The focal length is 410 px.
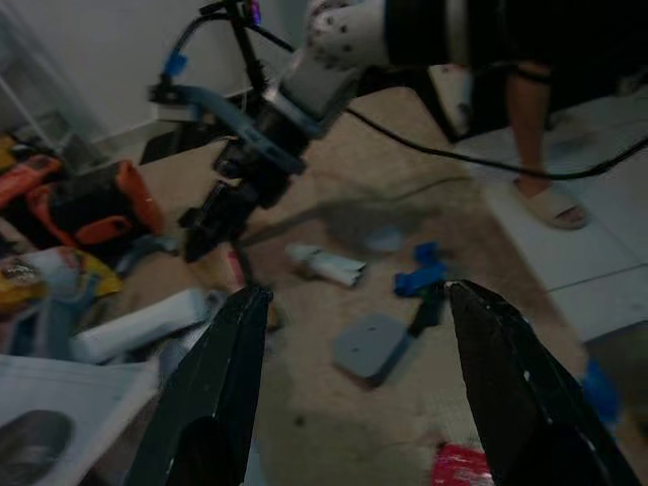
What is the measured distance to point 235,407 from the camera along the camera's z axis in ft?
0.244

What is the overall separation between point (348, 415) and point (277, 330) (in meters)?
0.087

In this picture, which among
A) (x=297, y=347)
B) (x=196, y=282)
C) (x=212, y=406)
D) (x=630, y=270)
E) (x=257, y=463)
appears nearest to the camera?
(x=212, y=406)

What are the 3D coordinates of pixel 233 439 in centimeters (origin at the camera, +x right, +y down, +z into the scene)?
(-1.7, 3.6, 7.2)

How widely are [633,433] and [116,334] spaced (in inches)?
13.69

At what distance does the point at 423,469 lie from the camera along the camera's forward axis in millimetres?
226

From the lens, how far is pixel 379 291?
31.6 cm

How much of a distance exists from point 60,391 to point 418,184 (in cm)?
32.7

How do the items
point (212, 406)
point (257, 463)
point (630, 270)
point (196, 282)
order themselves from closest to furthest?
1. point (212, 406)
2. point (257, 463)
3. point (196, 282)
4. point (630, 270)

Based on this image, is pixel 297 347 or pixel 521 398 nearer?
pixel 521 398

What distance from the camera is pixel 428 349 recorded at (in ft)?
0.897

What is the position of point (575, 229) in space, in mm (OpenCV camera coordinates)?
(641, -28, 1052)

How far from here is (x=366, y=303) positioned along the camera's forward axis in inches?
12.23

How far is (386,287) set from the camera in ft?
1.040

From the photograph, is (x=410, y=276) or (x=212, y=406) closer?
(x=212, y=406)

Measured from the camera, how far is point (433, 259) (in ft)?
1.044

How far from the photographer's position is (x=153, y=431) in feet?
0.209

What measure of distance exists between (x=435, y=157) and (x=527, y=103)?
0.727 m

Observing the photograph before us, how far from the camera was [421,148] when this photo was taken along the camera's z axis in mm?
426

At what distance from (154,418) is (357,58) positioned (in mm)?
267

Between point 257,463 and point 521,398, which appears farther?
point 257,463

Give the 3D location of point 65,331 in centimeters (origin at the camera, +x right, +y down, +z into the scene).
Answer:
(-21.5, 7.5, 32.6)

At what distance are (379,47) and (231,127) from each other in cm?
12.8
